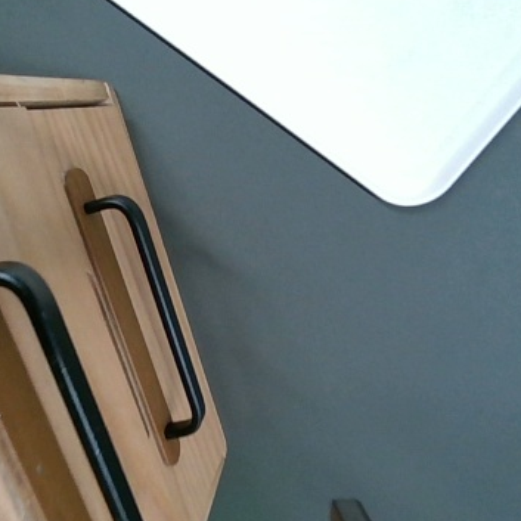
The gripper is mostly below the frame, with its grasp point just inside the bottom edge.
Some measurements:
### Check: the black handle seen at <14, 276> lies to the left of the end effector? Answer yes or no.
yes

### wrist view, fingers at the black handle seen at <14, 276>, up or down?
up

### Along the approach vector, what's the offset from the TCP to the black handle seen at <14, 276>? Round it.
approx. 6cm

